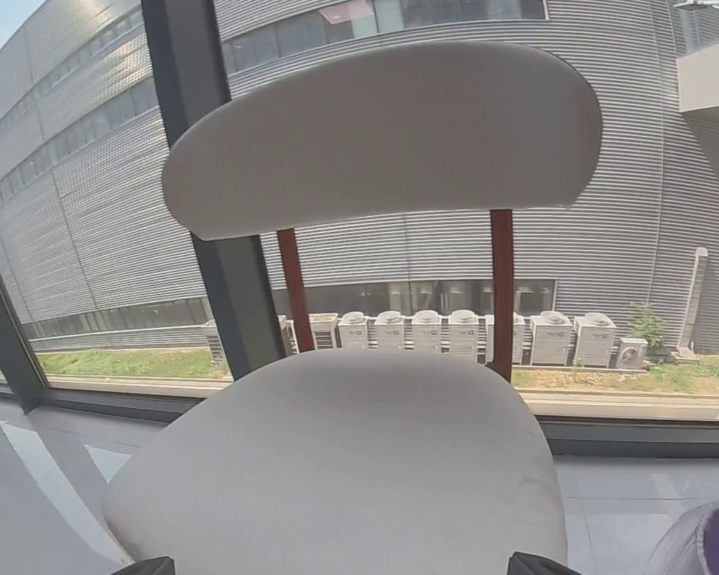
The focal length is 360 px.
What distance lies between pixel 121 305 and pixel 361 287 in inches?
29.53

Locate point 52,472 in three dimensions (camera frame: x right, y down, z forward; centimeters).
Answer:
(-93.4, 49.7, 76.5)

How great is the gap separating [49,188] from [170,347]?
64.2 cm

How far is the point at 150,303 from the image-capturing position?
949 millimetres

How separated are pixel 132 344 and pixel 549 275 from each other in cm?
117.2

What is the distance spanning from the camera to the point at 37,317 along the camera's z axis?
112.7 cm

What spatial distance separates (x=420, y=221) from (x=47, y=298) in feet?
4.243

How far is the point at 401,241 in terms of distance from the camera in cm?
73.5

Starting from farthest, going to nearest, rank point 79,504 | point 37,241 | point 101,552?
point 37,241
point 79,504
point 101,552

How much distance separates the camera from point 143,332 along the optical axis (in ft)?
3.290

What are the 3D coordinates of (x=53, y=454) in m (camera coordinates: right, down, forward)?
(-1.003, 0.480, 0.850)

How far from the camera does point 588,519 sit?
51.2cm

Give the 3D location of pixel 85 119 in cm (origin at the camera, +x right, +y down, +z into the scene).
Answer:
(-73.1, -51.4, 84.1)

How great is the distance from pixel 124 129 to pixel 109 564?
1.017 meters

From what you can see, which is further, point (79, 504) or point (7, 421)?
point (7, 421)

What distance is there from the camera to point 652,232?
0.604 metres

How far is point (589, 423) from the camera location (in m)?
0.702

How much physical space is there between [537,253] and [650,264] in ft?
0.762

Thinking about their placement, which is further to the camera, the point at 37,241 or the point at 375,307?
the point at 37,241

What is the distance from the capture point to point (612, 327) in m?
0.671

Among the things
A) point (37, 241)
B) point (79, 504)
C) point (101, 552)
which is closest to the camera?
point (101, 552)

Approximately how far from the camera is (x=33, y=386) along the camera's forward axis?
1168mm

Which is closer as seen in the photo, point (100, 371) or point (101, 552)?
point (101, 552)
